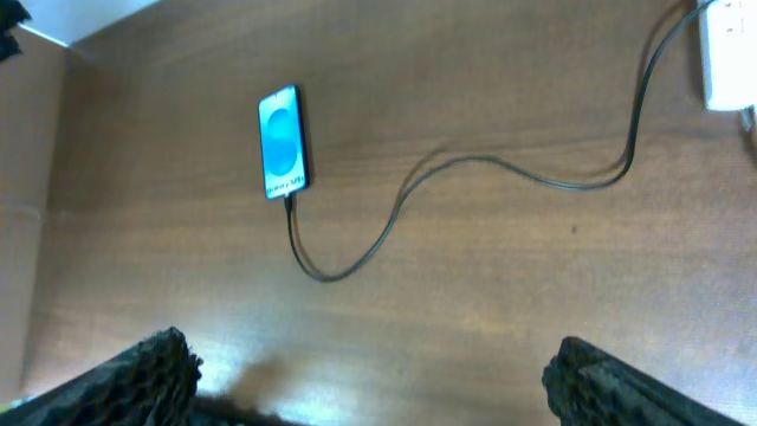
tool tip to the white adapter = 40.2 centimetres
